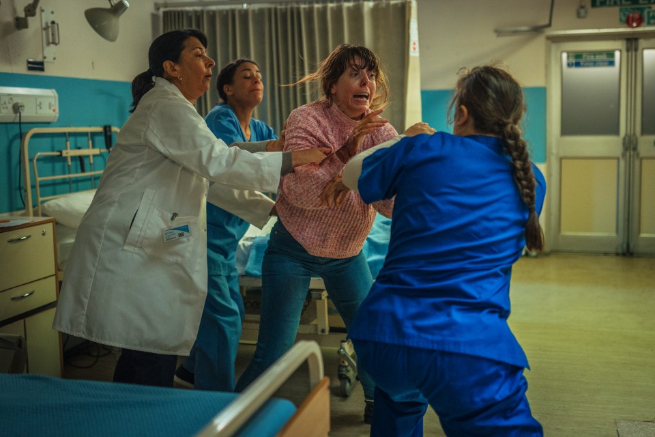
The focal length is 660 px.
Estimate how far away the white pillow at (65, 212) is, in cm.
352.1
